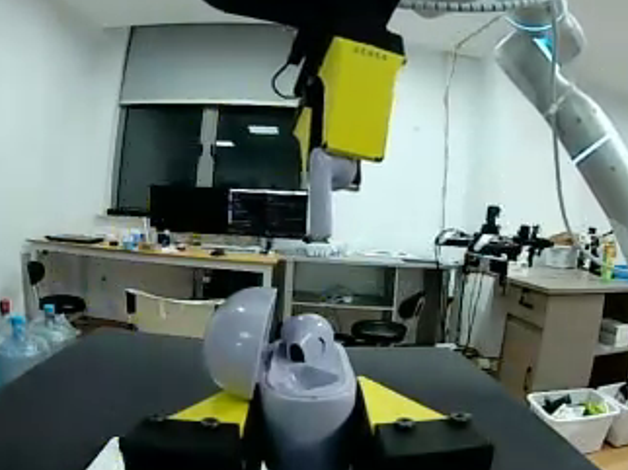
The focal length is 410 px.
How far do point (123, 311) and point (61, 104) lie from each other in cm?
163.8

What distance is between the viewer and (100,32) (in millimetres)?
2845

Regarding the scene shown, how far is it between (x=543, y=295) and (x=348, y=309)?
1.35 metres

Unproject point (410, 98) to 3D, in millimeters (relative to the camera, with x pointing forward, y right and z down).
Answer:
(3011, 754, -1057)

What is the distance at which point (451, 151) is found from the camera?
301.7 centimetres

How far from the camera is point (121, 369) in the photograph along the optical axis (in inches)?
20.43

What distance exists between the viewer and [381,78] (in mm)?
129

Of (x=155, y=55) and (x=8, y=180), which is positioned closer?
(x=8, y=180)

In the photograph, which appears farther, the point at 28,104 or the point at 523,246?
the point at 28,104

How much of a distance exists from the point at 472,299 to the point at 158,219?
2.19 metres

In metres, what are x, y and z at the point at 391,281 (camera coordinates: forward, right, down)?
(2.758, 0.525, 0.320)

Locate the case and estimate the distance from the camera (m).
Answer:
(309, 424), 0.094 m

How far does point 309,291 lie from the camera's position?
2.83 meters

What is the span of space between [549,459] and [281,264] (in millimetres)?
2318

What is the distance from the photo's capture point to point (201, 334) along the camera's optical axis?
149.7 cm

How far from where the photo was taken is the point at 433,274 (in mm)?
2736

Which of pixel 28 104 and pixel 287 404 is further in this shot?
pixel 28 104

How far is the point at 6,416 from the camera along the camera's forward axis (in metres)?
0.32
